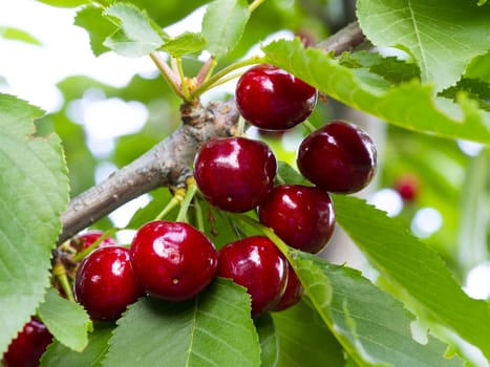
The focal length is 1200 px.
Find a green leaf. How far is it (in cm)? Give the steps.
Location: (65, 320)
Opposite edges: (46, 294), (84, 347)
Span in pixels = sqrt((84 - 46)^2 + (347 - 294)^2) = 65 px
True span ≈ 1.7 cm
Distance from the camera = focal length * true span / span in pixels = 1200 * 1.7 / 65 = 31.4 cm
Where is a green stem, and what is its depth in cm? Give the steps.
Location: (224, 73)
Opposite edges: (191, 93), (263, 58)
Span in pixels = sqrt((263 - 191)^2 + (93 - 58)^2) = 80 px
True span ≈ 2.4 cm
Distance from the camera = focal length * true span / span in pixels = 1200 * 2.4 / 80 = 36.0 cm
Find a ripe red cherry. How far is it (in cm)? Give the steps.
Location: (172, 259)
Opposite edges: (133, 239), (211, 279)
Span in pixels = sqrt((211 - 133)^2 + (279 - 239)^2) = 88 px
True span ≈ 2.4 cm
Distance from the camera = focal length * true span / span in pixels = 1200 * 2.4 / 88 = 32.7 cm
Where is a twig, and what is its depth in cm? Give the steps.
Location: (172, 153)
Opposite edges: (59, 237), (357, 25)
Span in pixels = sqrt((357 - 59)^2 + (237 - 25)^2) = 366 px
True span ≈ 11.3 cm
Distance from the camera = focal length * true span / span in pixels = 1200 * 11.3 / 366 = 37.0 cm
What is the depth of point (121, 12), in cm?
31.9
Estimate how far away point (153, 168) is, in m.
0.372
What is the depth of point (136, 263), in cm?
33.2
